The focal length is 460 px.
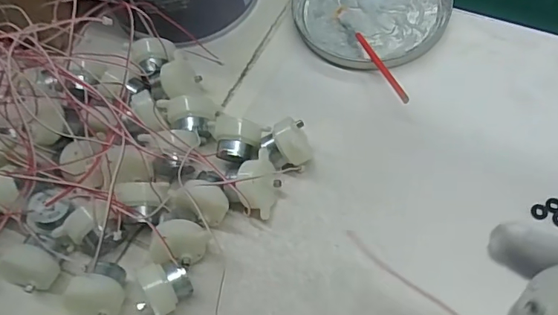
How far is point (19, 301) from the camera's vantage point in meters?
0.323

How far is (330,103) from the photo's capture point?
1.166 feet

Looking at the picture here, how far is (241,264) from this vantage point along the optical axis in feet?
0.994

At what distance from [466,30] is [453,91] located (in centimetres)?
6.4

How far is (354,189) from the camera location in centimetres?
31.3

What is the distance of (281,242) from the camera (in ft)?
1.008

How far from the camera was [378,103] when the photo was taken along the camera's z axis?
0.346 meters

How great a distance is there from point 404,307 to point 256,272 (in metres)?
0.097

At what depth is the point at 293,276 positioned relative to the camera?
0.293m

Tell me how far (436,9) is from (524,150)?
0.147 m

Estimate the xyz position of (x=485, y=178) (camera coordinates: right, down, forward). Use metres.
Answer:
(0.142, 0.014, 0.299)

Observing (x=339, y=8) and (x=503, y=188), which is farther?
(x=339, y=8)

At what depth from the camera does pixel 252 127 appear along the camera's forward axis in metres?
0.332

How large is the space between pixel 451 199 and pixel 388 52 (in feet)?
0.442

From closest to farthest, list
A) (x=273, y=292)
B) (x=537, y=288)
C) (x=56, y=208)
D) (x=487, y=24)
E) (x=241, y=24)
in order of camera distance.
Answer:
(x=537, y=288) < (x=273, y=292) < (x=56, y=208) < (x=487, y=24) < (x=241, y=24)

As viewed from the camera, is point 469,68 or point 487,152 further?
point 469,68

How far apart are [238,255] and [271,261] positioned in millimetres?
23

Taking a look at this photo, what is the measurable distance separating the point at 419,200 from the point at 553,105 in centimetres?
12.3

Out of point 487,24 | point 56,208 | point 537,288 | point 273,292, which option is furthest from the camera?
point 487,24

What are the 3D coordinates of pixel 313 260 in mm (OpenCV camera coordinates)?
(23, 67, 296)

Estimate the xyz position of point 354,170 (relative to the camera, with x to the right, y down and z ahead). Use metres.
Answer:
(0.054, 0.009, 0.320)

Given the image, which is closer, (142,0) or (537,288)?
(537,288)

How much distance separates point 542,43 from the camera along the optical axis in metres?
0.339
